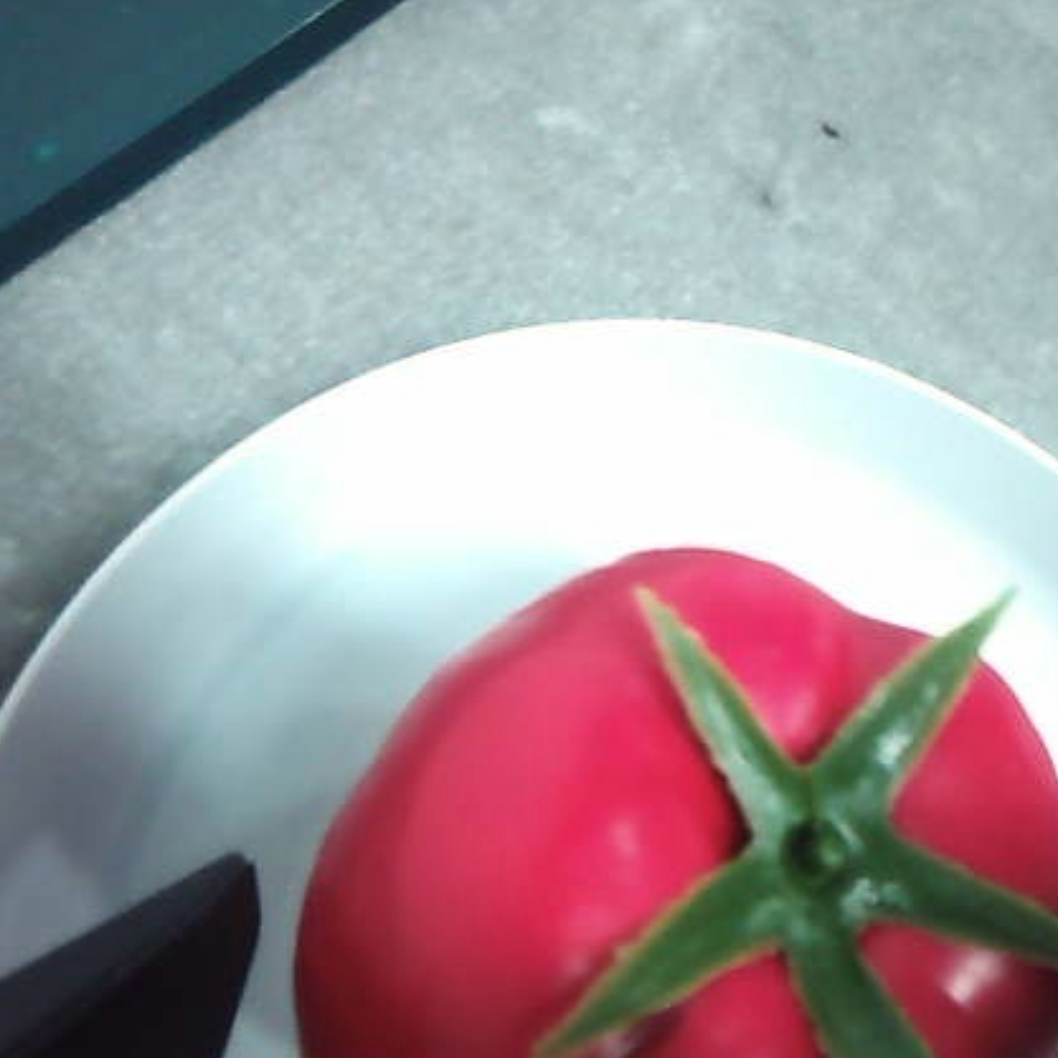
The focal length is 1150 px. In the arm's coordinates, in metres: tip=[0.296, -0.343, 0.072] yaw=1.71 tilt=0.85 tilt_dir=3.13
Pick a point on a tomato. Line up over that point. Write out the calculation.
Tomato: at (663, 901)
Where the gripper would land: (698, 879)
Gap right in the picture ≈ -0.007 m
Gap up in the picture ≈ -0.009 m
Picture right, in the arm's axes = (cos(yaw), sin(yaw)) = (cos(1.71), sin(1.71)) = (-0.139, 0.990)
Picture up, in the arm's axes = (-sin(yaw), cos(yaw)) = (-0.990, -0.139)
Move = gap right · picture right + gap up · picture up = -0.007 · (-0.139, 0.990) + (-0.009) · (-0.990, -0.139) = (0.010, -0.006) m
New position = tip + move = (0.296, -0.343) + (0.010, -0.006) = (0.306, -0.349) m
Length of the move = √(0.010² + (-0.006)²) = 0.012 m
Already lined up (within 0.02 m)? 0.012 < 0.02, so yes
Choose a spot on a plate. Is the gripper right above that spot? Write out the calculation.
Plate: at (364, 498)
Where the gripper would land: (698, 879)
Gap right in the picture ≈ -0.044 m
Gap up in the picture ≈ 0.061 m
Picture right, in the arm's axes = (cos(yaw), sin(yaw)) = (cos(1.71), sin(1.71)) = (-0.139, 0.990)
Picture up, in the arm's axes = (-sin(yaw), cos(yaw)) = (-0.990, -0.139)
Move = gap right · picture right + gap up · picture up = -0.044 · (-0.139, 0.990) + 0.061 · (-0.990, -0.139) = (-0.054, -0.052) m
New position = tip + move = (0.296, -0.343) + (-0.054, -0.052) = (0.242, -0.395) m
Length of the move = √((-0.054)² + (-0.052)²) = 0.075 m
Lined up (within 0.02 m)? 0.075 ≥ 0.02, so no
